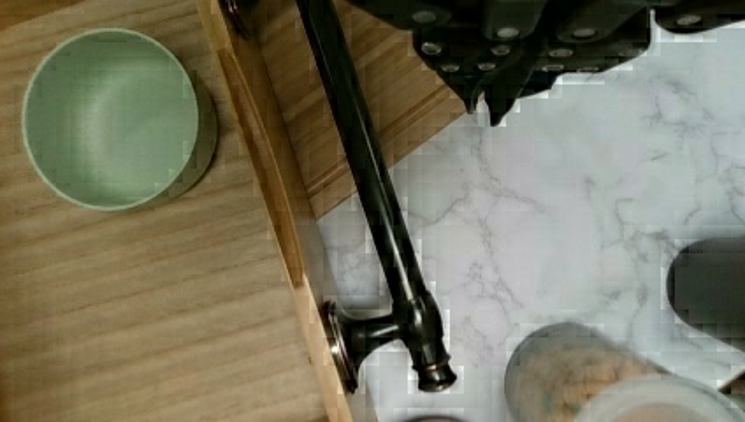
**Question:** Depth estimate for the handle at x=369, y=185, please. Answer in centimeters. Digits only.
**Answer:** 32.2

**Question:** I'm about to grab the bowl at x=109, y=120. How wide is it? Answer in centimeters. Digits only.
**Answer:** 11.7

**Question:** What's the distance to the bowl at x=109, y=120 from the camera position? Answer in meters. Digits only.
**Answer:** 0.384

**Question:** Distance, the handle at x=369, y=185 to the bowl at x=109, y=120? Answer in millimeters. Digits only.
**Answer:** 200

